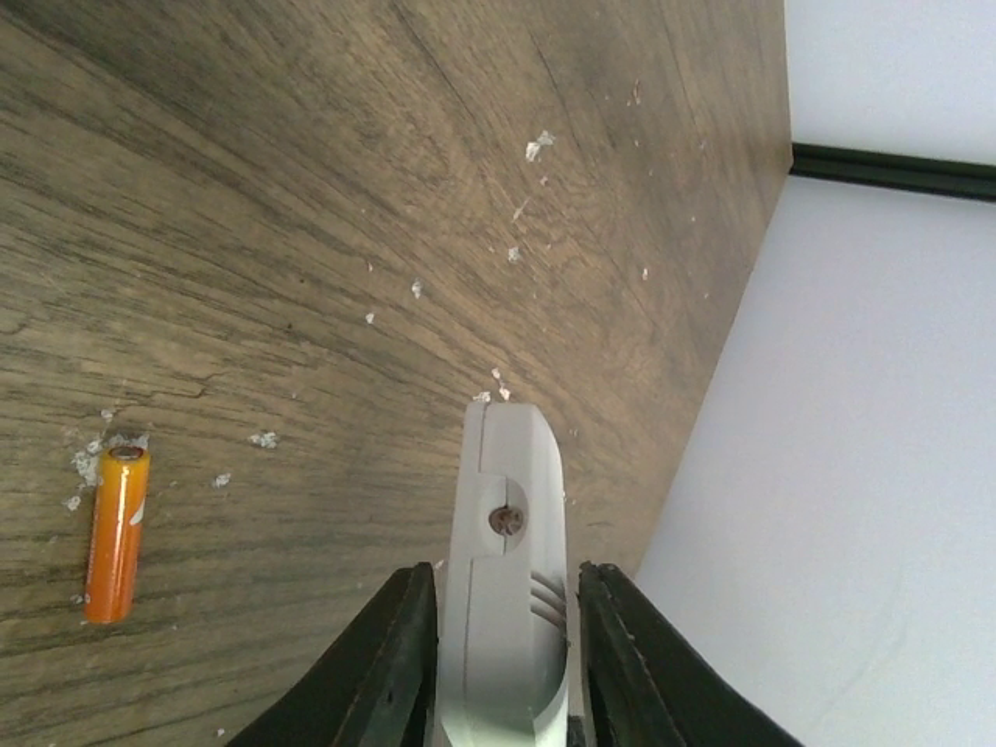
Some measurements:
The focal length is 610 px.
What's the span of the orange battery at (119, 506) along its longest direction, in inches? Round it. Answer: 2
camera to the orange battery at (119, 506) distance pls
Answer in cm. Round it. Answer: 14
